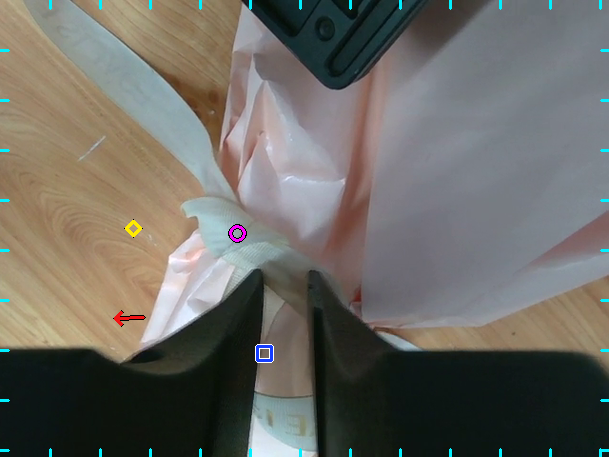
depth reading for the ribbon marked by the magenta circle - 145mm
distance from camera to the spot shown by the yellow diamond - 220mm
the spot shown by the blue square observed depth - 144mm
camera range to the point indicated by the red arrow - 246mm
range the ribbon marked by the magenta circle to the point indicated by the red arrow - 146mm
